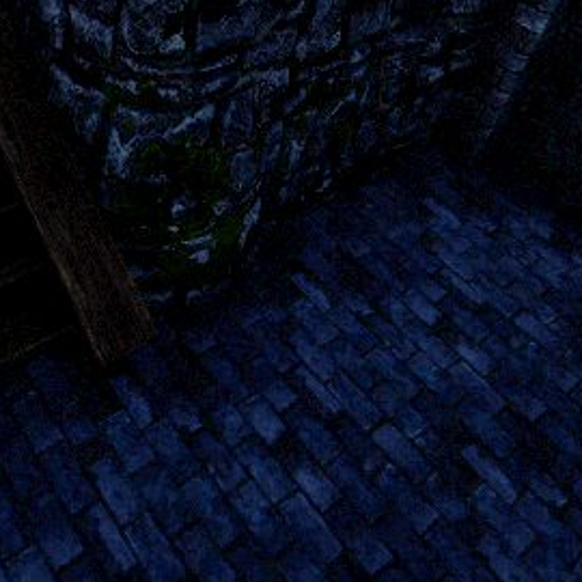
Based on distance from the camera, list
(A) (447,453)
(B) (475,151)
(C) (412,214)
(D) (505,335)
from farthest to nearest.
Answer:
(B) (475,151) → (C) (412,214) → (D) (505,335) → (A) (447,453)

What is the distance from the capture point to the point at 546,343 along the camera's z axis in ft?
17.3

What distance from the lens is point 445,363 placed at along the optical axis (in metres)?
4.97

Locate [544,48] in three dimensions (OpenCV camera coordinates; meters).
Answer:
(1.99, -1.96, 5.56)

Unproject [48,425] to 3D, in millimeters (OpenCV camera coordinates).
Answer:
(-1404, 744, 4043)

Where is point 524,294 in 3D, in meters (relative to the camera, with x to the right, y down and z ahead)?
(1.67, -0.05, 5.52)

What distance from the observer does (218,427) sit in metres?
4.30

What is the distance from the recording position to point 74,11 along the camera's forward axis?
11.3 feet

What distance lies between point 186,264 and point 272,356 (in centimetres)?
81

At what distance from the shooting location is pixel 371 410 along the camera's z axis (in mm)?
4624

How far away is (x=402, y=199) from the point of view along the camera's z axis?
586cm

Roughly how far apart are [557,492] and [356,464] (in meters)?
1.17

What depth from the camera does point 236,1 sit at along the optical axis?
3.42 meters

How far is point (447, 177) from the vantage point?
20.2 feet

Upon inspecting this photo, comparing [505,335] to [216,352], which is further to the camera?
[505,335]

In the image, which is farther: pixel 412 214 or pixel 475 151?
pixel 475 151

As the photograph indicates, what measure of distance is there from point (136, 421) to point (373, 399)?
1.48 m

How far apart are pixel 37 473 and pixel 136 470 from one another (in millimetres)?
537

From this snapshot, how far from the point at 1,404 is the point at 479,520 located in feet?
9.05

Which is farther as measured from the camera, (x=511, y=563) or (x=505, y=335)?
(x=505, y=335)

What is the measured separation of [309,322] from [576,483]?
176 cm

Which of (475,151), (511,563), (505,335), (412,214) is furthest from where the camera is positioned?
(475,151)

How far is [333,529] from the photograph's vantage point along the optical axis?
4139 millimetres
